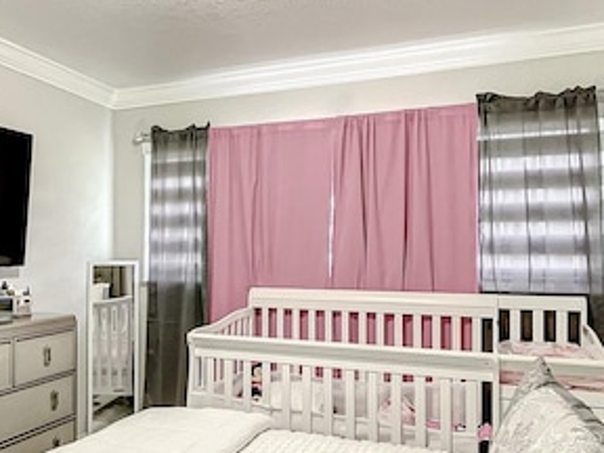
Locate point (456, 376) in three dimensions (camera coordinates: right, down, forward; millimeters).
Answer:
(617, 621, 2494)

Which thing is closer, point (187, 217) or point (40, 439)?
point (40, 439)

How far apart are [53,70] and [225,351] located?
2020 mm

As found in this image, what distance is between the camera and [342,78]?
3593 millimetres

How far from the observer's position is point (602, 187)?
3.16 m

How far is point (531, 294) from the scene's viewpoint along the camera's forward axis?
3.17 m

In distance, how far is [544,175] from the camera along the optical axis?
3.18 metres

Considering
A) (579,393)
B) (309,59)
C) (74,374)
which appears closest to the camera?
(579,393)

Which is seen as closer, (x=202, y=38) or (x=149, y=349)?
(x=202, y=38)

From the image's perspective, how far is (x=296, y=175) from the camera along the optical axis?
143 inches

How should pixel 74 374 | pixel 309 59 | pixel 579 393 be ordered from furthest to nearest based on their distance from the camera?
pixel 309 59
pixel 74 374
pixel 579 393

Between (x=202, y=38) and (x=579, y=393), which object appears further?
(x=202, y=38)

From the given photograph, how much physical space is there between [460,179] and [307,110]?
1003 mm

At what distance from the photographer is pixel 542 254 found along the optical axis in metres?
3.16

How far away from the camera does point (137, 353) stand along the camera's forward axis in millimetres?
3854

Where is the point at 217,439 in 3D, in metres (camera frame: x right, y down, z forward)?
(-0.28, 0.68, 1.85)

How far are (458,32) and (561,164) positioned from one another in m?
0.85

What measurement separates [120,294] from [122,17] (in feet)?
6.19

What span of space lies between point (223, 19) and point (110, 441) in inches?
79.5

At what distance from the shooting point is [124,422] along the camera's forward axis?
6.61 feet

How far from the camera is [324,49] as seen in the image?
11.1 feet

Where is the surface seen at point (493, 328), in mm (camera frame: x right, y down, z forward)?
(928, 510, 3032)

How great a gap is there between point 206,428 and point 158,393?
1952 millimetres
